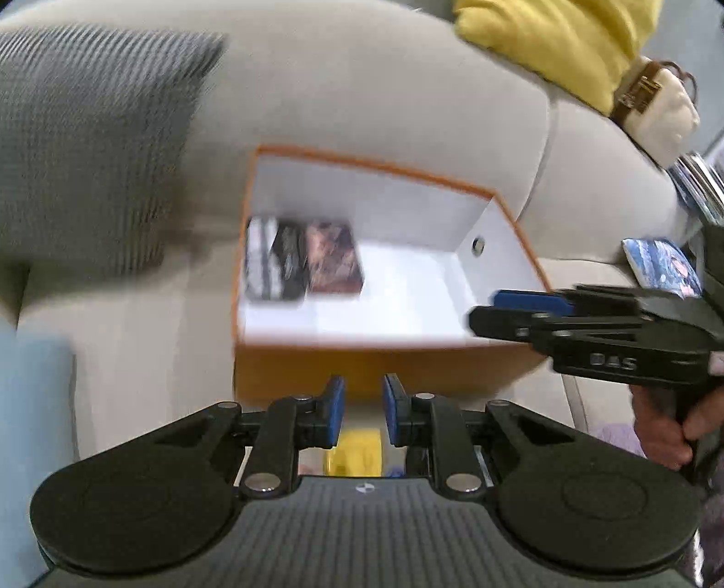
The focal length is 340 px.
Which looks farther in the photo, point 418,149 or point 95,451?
point 418,149

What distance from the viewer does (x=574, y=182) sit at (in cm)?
52.6

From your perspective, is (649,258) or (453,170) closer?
(453,170)

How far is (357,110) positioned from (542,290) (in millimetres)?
278

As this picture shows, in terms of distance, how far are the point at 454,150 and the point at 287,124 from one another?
0.720 feet

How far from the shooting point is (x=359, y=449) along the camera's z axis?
26.9 centimetres

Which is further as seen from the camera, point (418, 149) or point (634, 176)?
point (634, 176)

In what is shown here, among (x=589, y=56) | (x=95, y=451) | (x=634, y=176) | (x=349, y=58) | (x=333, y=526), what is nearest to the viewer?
(x=333, y=526)

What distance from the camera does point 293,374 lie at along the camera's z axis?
0.236 meters

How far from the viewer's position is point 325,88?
32.2cm

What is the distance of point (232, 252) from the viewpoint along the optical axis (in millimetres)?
360

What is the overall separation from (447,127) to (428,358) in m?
0.307

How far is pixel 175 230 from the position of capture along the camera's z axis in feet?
1.152

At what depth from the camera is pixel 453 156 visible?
42.3 cm

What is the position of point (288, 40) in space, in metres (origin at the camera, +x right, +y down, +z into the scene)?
(-0.076, -0.263, 0.279)

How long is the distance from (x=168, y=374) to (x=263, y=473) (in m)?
0.258

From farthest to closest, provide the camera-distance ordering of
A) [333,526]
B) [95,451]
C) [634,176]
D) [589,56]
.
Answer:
1. [634,176]
2. [589,56]
3. [95,451]
4. [333,526]

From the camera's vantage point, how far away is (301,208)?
0.393 m

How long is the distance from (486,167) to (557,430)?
0.457 m

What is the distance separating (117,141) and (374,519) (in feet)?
0.962

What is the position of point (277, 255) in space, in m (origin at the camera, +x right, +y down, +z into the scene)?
(-0.089, -0.041, 0.358)

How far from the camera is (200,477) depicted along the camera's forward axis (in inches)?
2.20

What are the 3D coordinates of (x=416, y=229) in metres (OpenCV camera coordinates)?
(0.072, -0.084, 0.444)
